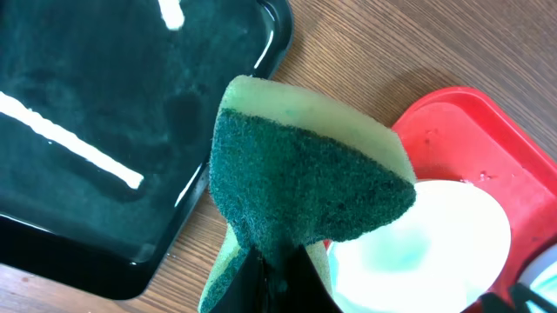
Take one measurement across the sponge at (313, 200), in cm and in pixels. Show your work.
Actual size ~ 6.0 cm
Edges: (211, 193), (407, 208)
Size in pixels = sqrt((407 - 211)**2 + (208 - 193)**2) = 197 px
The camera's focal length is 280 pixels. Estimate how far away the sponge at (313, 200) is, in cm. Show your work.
Depth = focal length * actual size / size in pixels = 280 * 6.0 / 197 = 8.5 cm
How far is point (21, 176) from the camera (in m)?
0.227
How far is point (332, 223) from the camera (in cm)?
8.6
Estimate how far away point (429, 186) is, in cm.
24.9
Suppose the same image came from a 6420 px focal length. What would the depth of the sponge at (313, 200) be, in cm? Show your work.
Depth = focal length * actual size / size in pixels = 6420 * 6.0 / 197 = 195.5 cm
